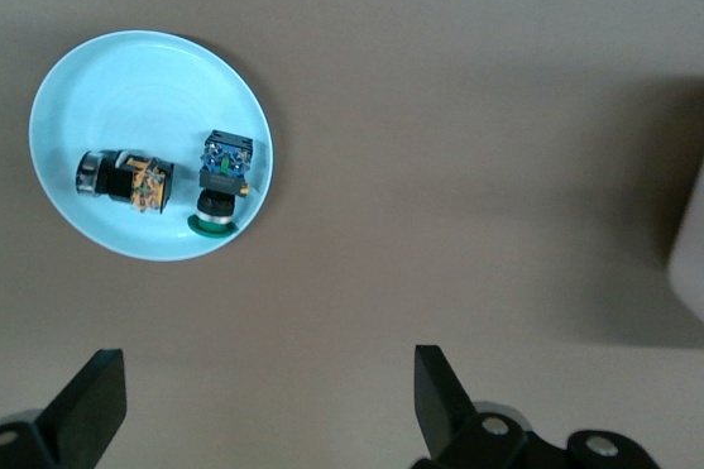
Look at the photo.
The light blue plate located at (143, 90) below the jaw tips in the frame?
No.

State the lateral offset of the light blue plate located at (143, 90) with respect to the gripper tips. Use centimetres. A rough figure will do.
11 to the left

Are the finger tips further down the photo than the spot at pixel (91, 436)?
No.

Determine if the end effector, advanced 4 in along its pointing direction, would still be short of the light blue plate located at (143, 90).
Yes.

